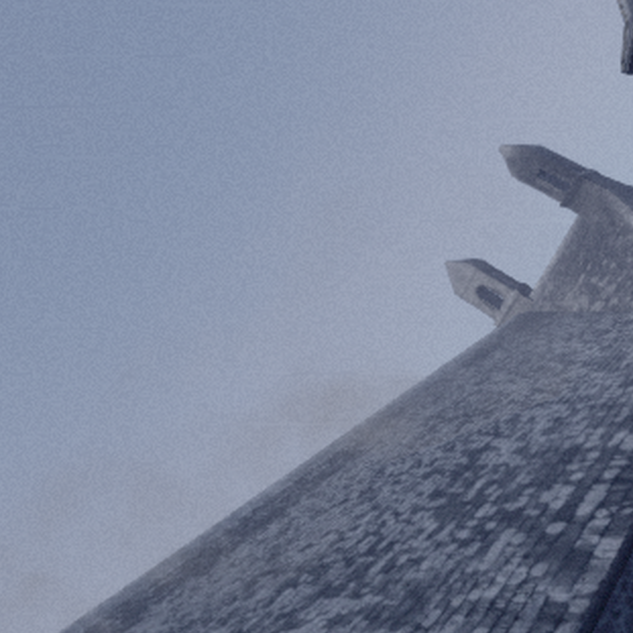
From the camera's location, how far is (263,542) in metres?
13.9

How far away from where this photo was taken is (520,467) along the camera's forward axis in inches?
510

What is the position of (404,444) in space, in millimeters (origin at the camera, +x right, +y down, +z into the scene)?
(2201, 3325, 17014)

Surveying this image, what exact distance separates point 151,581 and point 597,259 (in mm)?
19522

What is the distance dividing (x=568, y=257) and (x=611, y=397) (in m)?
12.8

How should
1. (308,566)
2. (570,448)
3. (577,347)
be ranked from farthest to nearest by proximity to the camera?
(577,347)
(570,448)
(308,566)

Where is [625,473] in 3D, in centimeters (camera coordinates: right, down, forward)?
(516, 264, 1132)

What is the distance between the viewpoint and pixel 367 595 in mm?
10232

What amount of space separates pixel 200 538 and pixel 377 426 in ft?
22.3

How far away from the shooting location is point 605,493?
10.9 m

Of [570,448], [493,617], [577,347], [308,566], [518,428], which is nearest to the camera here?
[493,617]

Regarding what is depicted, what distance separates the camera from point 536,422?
15.1 metres

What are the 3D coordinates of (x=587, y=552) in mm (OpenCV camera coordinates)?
(3731, 3293, 9326)

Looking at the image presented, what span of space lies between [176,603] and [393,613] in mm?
5022

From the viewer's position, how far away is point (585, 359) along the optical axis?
18.8m

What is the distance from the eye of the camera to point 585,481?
11491 mm

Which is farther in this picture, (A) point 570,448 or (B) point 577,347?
(B) point 577,347

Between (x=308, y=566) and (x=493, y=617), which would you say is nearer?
(x=493, y=617)

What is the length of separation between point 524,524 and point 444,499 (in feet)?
7.32

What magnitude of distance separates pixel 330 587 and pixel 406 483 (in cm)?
389

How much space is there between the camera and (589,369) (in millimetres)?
17732

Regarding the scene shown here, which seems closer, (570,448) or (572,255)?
(570,448)

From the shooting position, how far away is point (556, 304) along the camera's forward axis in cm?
2678
